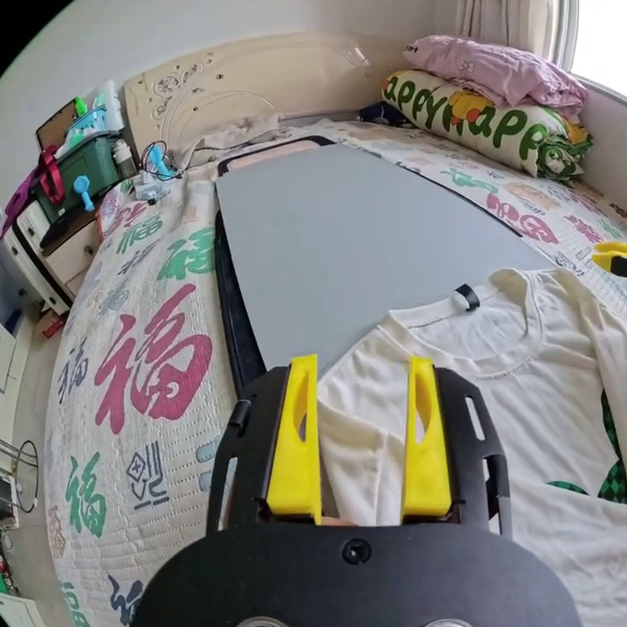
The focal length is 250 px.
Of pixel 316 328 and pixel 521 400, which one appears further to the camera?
pixel 316 328

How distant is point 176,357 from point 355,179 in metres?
0.688

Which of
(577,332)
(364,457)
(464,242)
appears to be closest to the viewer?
(364,457)

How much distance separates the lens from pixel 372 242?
1.645 feet

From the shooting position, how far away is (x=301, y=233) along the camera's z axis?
55.9cm

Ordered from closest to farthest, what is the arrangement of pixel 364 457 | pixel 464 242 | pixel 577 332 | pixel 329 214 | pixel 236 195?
pixel 364 457
pixel 577 332
pixel 464 242
pixel 329 214
pixel 236 195

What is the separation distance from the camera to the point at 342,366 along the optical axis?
30.7 cm

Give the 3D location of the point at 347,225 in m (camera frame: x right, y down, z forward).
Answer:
(0.070, -0.198, 0.557)

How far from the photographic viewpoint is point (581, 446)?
0.580ft

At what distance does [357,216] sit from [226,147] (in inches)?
50.26

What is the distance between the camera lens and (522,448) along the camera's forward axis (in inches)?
7.99

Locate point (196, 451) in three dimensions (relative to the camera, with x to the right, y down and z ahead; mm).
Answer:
(-168, 179, 301)

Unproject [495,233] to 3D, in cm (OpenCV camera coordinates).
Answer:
(41.8, -20.9, 49.6)

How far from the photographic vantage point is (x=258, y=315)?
0.416 m

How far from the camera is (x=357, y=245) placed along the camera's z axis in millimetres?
499

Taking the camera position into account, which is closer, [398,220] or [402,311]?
[402,311]

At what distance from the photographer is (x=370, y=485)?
0.687ft

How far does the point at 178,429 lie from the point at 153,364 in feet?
0.485

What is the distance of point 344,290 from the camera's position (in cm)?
41.9

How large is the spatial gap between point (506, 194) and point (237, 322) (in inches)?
38.29

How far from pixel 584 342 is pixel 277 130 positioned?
181.2 cm

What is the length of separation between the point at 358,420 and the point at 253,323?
0.233 meters
